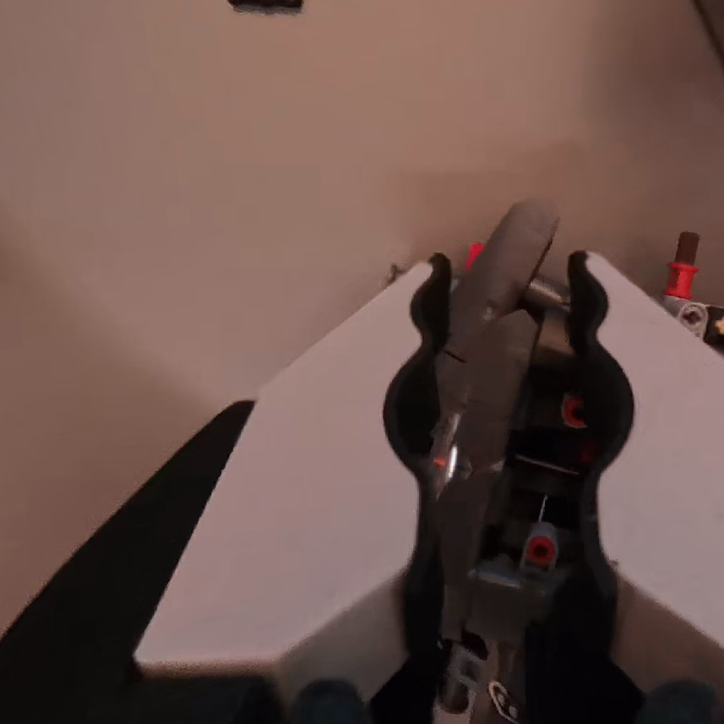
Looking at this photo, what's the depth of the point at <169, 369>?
18cm
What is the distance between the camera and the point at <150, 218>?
18cm
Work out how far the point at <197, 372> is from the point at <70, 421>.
3cm
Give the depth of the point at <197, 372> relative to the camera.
18cm
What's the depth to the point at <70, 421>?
19cm
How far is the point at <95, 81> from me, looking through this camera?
17cm
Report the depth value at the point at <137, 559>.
8cm
